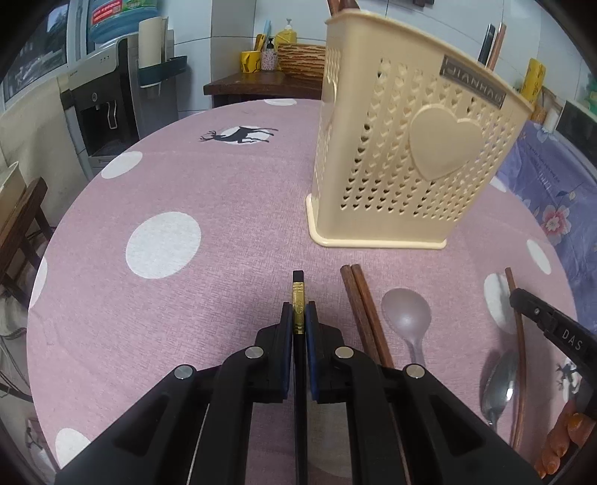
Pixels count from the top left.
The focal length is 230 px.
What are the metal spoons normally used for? They are normally used for eating, stirring or scooping food.
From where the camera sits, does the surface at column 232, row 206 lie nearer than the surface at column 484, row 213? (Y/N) Y
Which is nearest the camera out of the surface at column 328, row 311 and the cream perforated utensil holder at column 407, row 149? The cream perforated utensil holder at column 407, row 149
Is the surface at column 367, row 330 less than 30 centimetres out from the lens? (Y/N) Y
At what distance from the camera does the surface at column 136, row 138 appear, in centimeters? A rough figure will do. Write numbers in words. Fifty-four centimetres
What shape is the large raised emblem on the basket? Heart
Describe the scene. A round table with a pinkish cloth holds a tall cream basket, with spoons and wooden chopsticks lying in front of it. A black gripper reaches in from the bottom, and another black device is held by a hand at the right. Behind the table are a tiled wall, a water dispenser and a small wooden surface with a yellow mug and other items.
